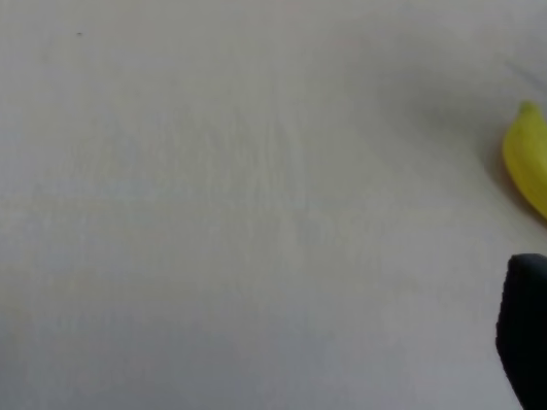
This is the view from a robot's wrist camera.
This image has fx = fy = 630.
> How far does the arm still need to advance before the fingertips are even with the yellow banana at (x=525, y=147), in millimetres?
254 millimetres
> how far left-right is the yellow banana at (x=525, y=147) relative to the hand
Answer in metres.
Right: 0.182 metres
